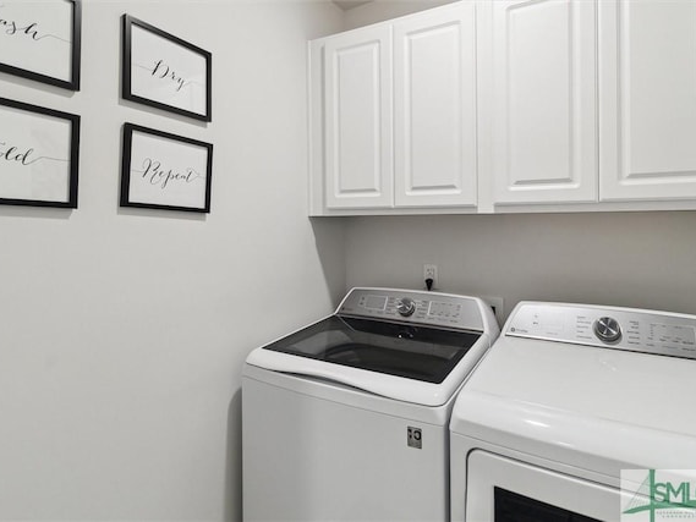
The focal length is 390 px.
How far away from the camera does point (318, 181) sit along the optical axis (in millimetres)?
1740

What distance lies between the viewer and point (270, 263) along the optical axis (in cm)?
155

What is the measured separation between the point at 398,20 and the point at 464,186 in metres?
0.71

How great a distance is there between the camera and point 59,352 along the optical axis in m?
0.94

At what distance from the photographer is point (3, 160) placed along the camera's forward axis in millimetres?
833

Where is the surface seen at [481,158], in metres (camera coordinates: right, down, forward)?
(0.48, -0.37, 1.39)

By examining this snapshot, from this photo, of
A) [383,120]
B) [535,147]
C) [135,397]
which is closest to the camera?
[135,397]

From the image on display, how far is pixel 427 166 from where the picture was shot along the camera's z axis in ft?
4.90

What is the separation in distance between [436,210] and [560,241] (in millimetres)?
552

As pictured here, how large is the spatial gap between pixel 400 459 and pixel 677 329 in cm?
98

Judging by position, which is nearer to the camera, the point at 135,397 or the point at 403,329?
the point at 135,397

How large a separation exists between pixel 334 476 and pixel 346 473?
5 cm

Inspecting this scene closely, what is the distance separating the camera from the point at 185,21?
119 centimetres

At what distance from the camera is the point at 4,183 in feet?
2.74

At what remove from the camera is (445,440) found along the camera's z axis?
0.96m

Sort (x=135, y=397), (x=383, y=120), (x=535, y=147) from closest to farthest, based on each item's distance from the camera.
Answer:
(x=135, y=397) < (x=535, y=147) < (x=383, y=120)

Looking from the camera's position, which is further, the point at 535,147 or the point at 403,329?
the point at 403,329

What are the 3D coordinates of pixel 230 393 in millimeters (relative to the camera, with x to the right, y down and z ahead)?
(-414, 467, 1384)

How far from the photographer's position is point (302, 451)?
120 centimetres

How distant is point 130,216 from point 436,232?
1.27 m

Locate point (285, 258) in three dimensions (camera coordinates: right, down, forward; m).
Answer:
(-0.26, -0.01, 1.63)

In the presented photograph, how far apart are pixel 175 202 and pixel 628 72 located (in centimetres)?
143

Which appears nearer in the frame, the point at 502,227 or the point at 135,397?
the point at 135,397
